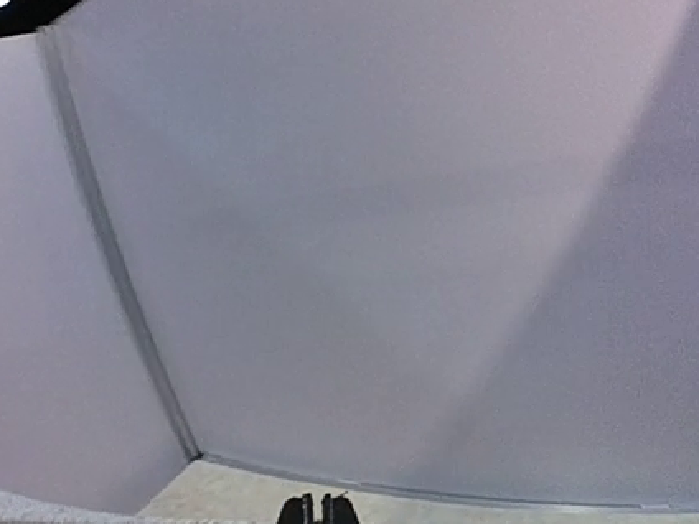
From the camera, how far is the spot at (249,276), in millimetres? 882 millimetres
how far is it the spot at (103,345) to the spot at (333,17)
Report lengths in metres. 0.743 metres
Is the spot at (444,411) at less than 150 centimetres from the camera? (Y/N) Y
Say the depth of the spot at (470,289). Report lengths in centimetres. 71.1 centimetres
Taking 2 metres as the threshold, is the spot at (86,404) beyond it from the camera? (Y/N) N
